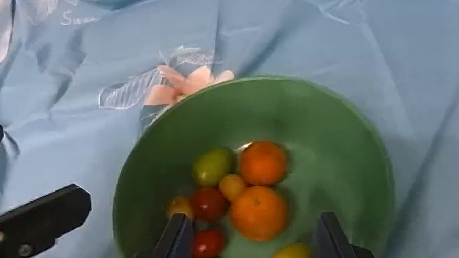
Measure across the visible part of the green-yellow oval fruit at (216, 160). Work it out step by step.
Physical span ≈ 4.4 cm
Opposite edges: (195, 182), (229, 149)
Span in the image = sqrt((229 - 195)^2 + (182 - 149)^2) = 47 px
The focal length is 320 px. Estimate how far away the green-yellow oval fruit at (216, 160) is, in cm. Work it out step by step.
Depth = focal length * physical span / span in the image = 320 * 4.4 / 47 = 30.0 cm
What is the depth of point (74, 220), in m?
0.109
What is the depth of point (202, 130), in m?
0.293
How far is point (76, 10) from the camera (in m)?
0.547
